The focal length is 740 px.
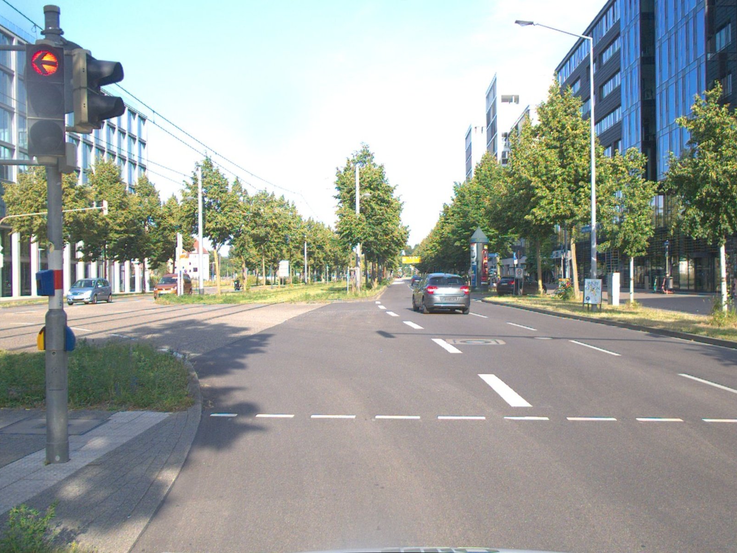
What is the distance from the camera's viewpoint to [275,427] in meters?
7.48

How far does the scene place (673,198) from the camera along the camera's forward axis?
68.2 ft

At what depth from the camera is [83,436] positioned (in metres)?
7.22

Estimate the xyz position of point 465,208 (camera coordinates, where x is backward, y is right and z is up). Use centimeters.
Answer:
(-6625, 874, 579)

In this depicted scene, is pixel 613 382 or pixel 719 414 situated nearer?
pixel 719 414

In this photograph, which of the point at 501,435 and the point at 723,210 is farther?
the point at 723,210

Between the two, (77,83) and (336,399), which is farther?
(336,399)

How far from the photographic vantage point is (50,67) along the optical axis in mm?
5782

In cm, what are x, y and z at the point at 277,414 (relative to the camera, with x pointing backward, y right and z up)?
(-829, -100, -146)

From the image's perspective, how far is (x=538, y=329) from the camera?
67.1 feet

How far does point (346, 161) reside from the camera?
190ft

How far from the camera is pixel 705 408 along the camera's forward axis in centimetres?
848

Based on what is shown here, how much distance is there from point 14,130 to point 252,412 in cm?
7571

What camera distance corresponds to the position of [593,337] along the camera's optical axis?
18.0 metres

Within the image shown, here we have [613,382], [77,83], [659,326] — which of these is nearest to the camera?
[77,83]

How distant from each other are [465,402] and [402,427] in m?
1.58

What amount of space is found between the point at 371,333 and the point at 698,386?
982 cm

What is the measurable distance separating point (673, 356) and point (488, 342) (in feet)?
13.5

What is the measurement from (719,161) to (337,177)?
134 feet

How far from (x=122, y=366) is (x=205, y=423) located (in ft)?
9.38

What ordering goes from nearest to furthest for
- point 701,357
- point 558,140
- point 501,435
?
point 501,435 → point 701,357 → point 558,140

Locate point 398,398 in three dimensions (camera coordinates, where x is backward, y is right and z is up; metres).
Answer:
(-9.27, 0.37, -1.45)

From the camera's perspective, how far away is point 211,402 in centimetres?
889
